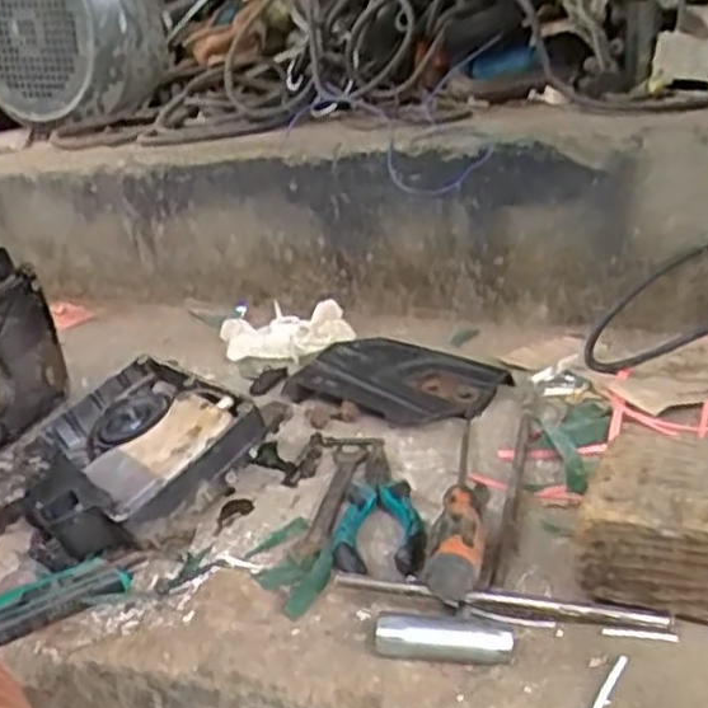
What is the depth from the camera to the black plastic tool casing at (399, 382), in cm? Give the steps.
Opposite edges: (285, 392), (514, 380)
Real size across the line of sight ≈ 19.0 cm
Apparent size = √((514 - 285)² + (392 - 380)²) = 229 px
Focal length ≈ 900 px
Depth = focal length × real size / apparent size = 900 × 19.0 / 229 = 74.7 cm
